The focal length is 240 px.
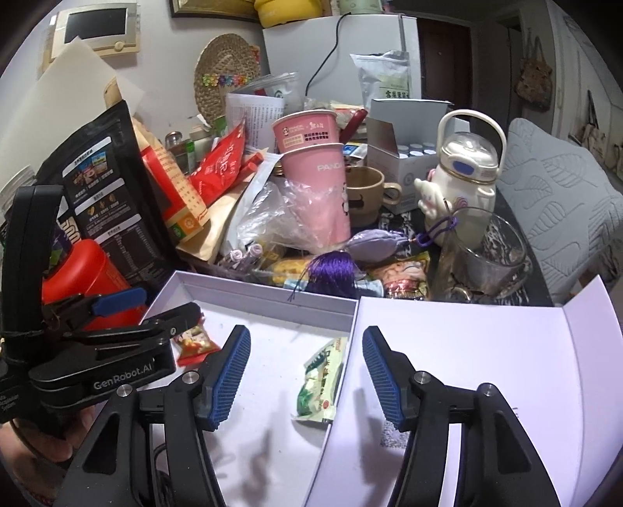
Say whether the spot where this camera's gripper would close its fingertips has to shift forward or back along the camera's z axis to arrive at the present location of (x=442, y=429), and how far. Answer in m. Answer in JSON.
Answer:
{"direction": "back", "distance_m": 0.079}

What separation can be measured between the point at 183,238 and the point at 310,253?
15.0 cm

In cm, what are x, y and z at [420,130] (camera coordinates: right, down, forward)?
(21.3, -25.3, 36.0)

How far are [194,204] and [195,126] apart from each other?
40.0cm

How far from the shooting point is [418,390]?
0.07 meters

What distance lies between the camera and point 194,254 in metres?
0.28

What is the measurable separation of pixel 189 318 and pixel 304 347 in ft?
0.41

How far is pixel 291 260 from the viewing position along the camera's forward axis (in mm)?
257

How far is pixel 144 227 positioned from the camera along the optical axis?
241 millimetres

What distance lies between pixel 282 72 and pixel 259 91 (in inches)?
17.42

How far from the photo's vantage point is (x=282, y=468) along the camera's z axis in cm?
15.2

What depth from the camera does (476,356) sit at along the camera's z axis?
0.14m

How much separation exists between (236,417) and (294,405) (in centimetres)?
5.9

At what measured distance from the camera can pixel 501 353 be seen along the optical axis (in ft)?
0.43

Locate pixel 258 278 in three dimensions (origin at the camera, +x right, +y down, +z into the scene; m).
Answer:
(-0.051, 0.013, 0.249)

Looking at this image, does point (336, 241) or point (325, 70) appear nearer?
point (336, 241)

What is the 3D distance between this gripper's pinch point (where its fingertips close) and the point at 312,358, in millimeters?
103

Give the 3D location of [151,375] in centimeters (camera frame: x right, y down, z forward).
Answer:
(-8.1, 5.7, 9.6)

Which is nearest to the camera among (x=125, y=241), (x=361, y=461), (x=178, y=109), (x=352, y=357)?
(x=361, y=461)

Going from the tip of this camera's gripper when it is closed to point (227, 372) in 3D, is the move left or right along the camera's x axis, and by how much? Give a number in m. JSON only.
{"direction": "left", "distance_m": 0.033}

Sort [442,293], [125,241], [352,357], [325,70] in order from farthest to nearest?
[325,70] → [125,241] → [442,293] → [352,357]

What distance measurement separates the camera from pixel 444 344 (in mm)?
154

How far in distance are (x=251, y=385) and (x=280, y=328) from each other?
0.07m

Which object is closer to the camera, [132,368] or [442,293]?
[132,368]

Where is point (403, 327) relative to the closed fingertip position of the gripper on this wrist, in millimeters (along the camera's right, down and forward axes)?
(76, 12, 45)

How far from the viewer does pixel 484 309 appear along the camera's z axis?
16.3cm
